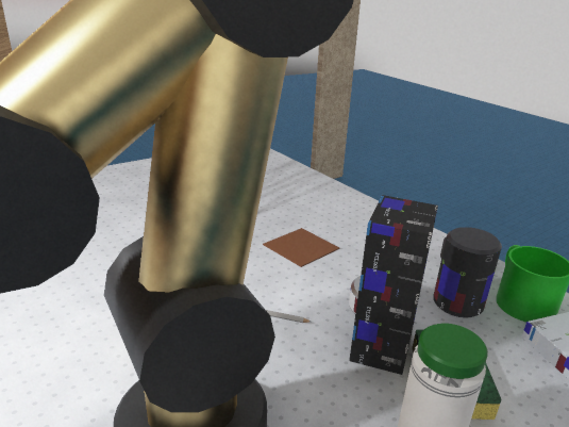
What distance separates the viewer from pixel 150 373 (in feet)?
1.209

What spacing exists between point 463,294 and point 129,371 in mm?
434

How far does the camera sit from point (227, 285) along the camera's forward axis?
15.48 inches

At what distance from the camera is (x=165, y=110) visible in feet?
1.134

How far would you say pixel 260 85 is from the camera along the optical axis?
1.112ft

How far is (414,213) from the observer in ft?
1.770

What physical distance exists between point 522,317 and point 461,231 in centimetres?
15.2

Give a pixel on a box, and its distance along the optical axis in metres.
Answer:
(391, 281), 0.532 metres

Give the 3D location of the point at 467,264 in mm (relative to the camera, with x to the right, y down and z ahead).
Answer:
(242, 67, 645)

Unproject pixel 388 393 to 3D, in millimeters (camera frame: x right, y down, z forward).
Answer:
(118, 204, 552)

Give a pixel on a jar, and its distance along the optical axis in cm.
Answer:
[438, 404], 39.6 cm

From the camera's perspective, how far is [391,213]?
1.762 feet

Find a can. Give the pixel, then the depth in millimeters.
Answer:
[466,272], 649 millimeters

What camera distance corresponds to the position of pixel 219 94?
33.1 cm

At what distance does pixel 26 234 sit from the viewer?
0.313m

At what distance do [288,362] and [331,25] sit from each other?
0.402 meters

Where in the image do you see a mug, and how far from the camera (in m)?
[532, 289], 0.657 m

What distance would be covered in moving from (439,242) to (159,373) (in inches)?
25.00
